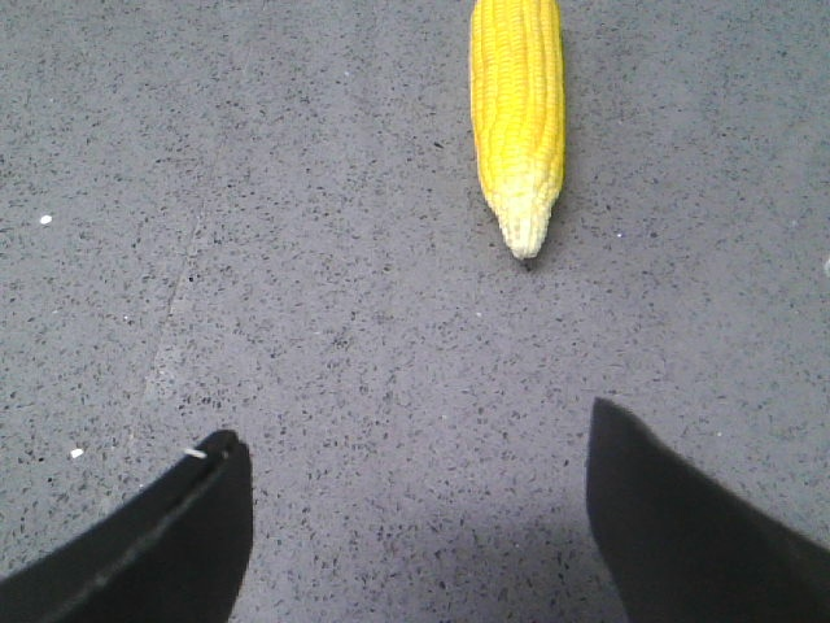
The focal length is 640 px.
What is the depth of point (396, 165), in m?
0.355
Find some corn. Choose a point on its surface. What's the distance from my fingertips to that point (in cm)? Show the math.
Where the fingertips would meet: at (427, 471), depth: about 11.7 cm
Corn: at (516, 112), depth: about 31.5 cm
Forward = object depth - fingertip depth = 31.5 - 11.7 = 19.8 cm
Right of the fingertips: about 4.9 cm
Down from the fingertips: about -12.2 cm
Distance = sqrt(forward^2 + right^2 + down^2) = sqrt(19.8^2 + 4.9^2 + (-12.2)^2) = 23.8 cm
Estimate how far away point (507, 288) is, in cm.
31.3
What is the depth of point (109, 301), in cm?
31.0
